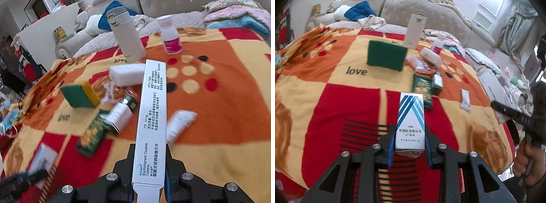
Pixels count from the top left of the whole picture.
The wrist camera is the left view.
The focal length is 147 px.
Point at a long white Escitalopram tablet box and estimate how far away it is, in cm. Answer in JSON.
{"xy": [150, 130], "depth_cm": 9.8}
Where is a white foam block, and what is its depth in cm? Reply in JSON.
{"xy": [126, 74], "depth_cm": 26.4}
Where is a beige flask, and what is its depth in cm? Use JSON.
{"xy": [126, 38], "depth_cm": 36.7}
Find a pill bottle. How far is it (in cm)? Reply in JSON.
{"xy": [169, 35], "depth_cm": 34.0}
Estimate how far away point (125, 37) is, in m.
0.36
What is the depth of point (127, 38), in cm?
36.7
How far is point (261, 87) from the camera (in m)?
0.19
